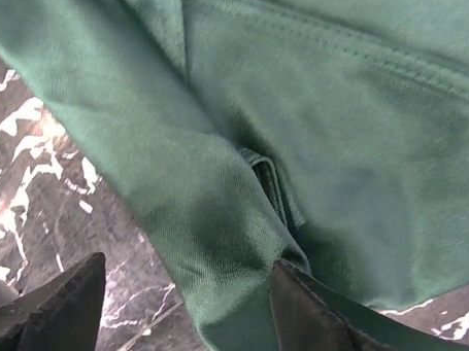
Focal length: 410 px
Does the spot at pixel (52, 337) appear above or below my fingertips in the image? below
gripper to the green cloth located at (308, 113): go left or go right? right
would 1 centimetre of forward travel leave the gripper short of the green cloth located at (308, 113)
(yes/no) yes
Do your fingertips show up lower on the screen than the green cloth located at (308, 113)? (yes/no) yes
